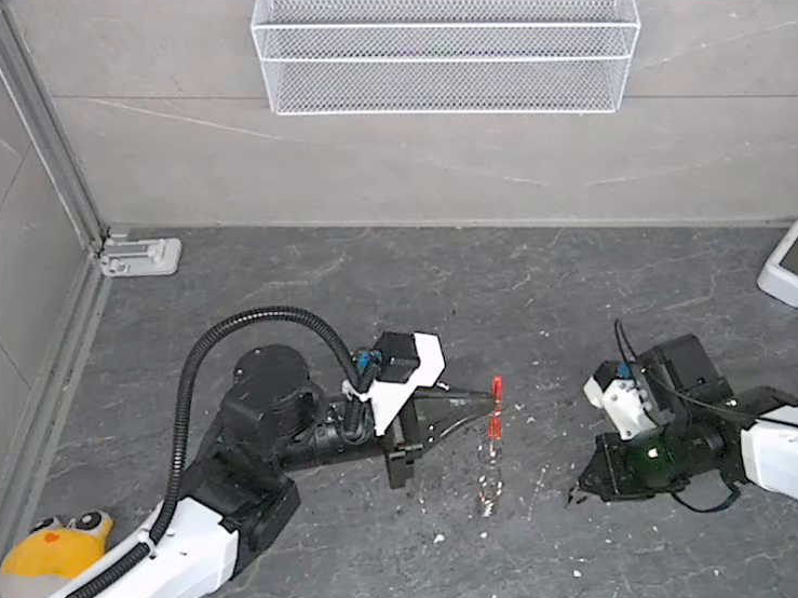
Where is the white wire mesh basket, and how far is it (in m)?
(570, 55), 0.899 m
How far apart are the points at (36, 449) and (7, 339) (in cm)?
14.9
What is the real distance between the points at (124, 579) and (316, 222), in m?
0.81
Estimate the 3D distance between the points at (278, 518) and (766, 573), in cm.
59.0
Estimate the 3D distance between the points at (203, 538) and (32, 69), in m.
0.77
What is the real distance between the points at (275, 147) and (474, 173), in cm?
29.9
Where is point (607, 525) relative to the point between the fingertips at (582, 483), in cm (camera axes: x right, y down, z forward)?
3.4, 5.6, 2.8
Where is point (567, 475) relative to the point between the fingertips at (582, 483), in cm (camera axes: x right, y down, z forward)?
-0.5, 0.8, 7.2
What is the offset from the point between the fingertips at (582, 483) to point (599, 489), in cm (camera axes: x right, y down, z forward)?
0.0, -1.5, -9.2
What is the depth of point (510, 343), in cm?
110.2
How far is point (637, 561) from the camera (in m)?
0.90
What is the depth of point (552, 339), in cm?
109.8
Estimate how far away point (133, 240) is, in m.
1.22
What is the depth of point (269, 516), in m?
0.60
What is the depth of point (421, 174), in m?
1.20
